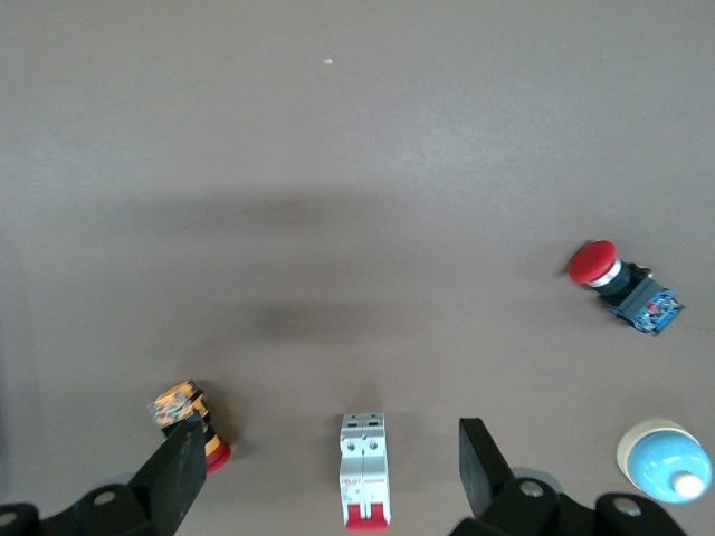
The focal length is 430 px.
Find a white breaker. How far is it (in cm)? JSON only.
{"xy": [363, 447], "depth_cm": 33.9}
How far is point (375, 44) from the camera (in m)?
0.32
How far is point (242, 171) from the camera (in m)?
0.34
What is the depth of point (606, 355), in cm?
36.0
